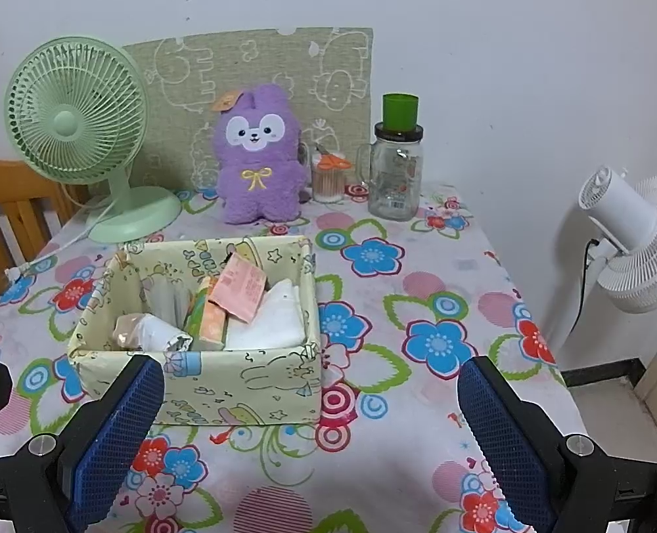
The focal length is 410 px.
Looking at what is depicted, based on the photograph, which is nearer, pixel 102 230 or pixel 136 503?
pixel 136 503

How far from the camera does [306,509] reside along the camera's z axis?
0.265 m

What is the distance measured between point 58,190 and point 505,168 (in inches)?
34.70

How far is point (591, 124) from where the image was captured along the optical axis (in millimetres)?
662

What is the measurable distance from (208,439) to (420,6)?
670mm

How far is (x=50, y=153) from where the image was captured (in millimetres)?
438

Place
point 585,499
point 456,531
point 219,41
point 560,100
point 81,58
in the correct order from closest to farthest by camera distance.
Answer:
1. point 585,499
2. point 456,531
3. point 81,58
4. point 219,41
5. point 560,100

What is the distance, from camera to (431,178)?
730 millimetres

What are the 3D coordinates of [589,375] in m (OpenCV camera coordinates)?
(0.901, 0.384, 1.151)

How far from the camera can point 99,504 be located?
67 mm

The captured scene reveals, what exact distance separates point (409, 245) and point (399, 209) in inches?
2.82

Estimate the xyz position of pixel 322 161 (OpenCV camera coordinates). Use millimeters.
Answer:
(-8, -163, 614)

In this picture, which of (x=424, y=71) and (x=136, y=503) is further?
(x=424, y=71)

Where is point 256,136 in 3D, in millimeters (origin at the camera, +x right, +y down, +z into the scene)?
(-107, -195, 580)

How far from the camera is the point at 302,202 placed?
2.188 feet

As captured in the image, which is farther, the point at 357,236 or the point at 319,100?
the point at 319,100

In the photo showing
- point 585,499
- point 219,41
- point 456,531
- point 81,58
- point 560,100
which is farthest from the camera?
point 560,100

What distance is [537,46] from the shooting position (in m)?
0.581

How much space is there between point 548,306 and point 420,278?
24.88 inches

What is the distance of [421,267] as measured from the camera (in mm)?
516

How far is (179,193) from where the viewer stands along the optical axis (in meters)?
0.708

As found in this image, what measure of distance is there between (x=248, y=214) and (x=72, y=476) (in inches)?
21.97

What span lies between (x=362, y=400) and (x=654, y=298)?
1.908 feet
